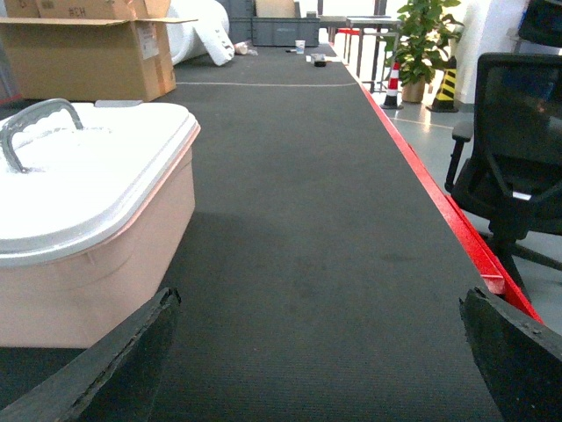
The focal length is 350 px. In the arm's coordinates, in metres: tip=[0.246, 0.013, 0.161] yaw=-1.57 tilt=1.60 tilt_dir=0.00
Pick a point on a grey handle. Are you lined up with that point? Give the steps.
Grey handle: pixel (44, 109)
Spot straight below the gripper: below the image
Gap right in the image ≈ -0.258 m
Gap up in the image ≈ 0.278 m
Image right, in the arm's axes = (cos(yaw), sin(yaw)) = (cos(-1.57), sin(-1.57)) = (0.001, -1.000)
Image up, in the arm's axes = (-sin(yaw), cos(yaw)) = (1.000, 0.001)
Move = gap right * image right + gap up * image up = -0.258 * (0.001, -1.000) + 0.278 * (1.000, 0.001) = (0.278, 0.258) m
Goal = tip + move = (0.246, 0.013) + (0.278, 0.258) = (0.524, 0.271) m
Distance to move = sqrt(0.278^2 + 0.258^2) = 0.379 m
Lined up (within 0.02 m)? 0.379 >= 0.02, so no
